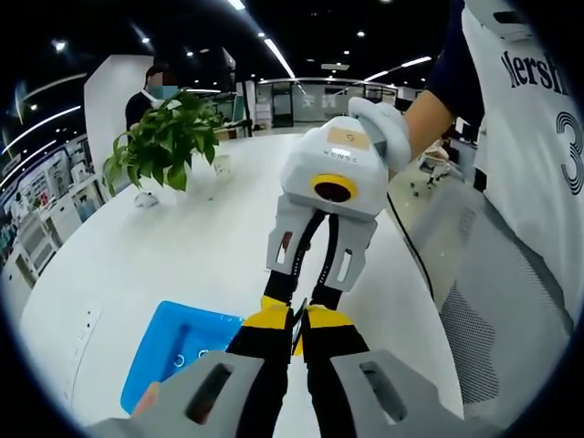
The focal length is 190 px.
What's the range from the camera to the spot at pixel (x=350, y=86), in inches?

192.6 inches

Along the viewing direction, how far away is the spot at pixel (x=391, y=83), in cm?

450.7 centimeters

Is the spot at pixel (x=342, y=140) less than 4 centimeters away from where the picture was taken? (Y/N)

N

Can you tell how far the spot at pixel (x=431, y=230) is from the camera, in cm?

29.6 centimeters

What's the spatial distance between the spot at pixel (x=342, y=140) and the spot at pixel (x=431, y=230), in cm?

30.7 centimeters

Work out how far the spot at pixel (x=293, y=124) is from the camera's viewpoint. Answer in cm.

573.3 centimeters

